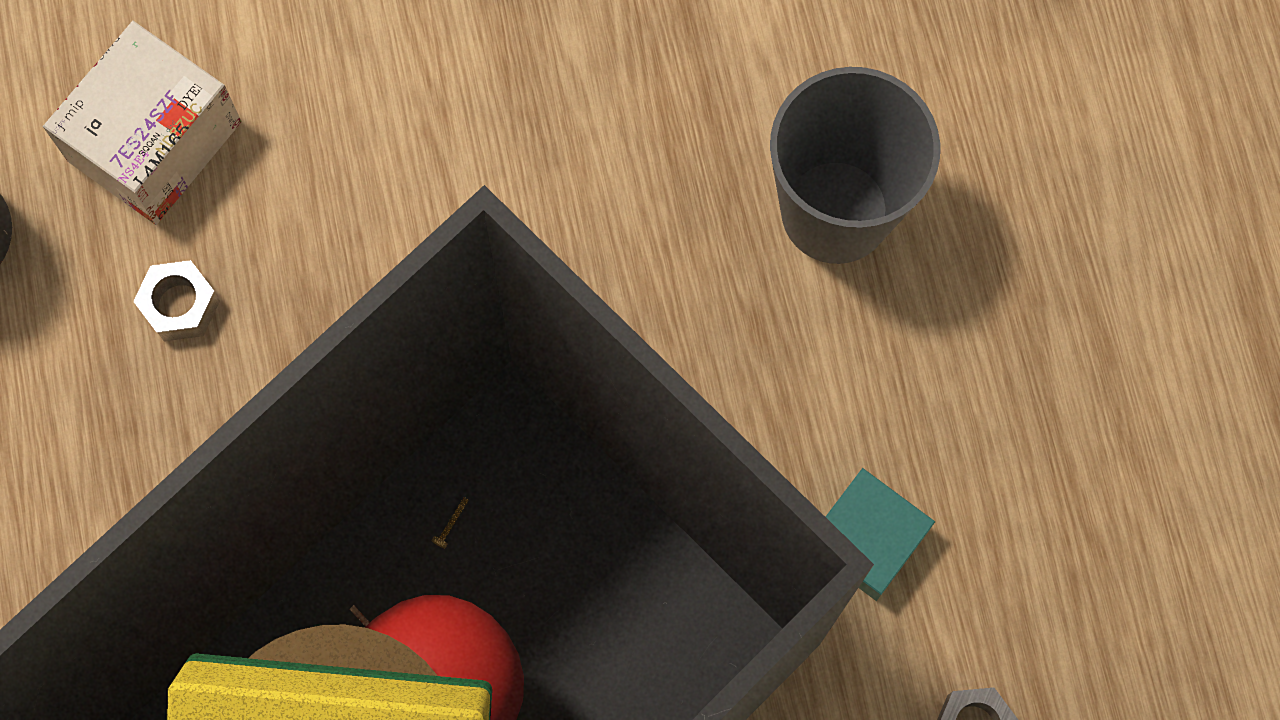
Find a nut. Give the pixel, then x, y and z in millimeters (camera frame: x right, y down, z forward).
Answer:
(166,281), at (-221, -37, 1018)

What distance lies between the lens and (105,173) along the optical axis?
99.8 centimetres

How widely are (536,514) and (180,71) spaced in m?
0.261

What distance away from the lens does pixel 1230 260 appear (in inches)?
40.82

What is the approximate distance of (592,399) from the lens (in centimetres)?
92.8

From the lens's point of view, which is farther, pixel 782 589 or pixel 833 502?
pixel 833 502

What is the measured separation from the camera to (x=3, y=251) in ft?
3.351

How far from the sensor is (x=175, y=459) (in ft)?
3.306

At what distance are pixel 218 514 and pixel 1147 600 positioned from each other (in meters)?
0.425

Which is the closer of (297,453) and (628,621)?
(297,453)

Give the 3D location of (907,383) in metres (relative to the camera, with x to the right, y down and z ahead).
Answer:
(0.125, 0.011, 1.020)

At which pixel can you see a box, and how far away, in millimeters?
(143, 122), 998 millimeters

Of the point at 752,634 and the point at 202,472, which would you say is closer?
the point at 202,472

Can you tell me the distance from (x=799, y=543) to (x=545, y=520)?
0.212 m

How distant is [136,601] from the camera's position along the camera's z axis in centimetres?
84.3

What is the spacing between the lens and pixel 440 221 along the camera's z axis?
3.406 ft

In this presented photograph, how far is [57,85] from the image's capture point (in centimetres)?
105.4

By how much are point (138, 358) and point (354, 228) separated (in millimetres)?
118

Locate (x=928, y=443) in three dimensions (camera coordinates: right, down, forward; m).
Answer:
(0.134, 0.039, 1.013)
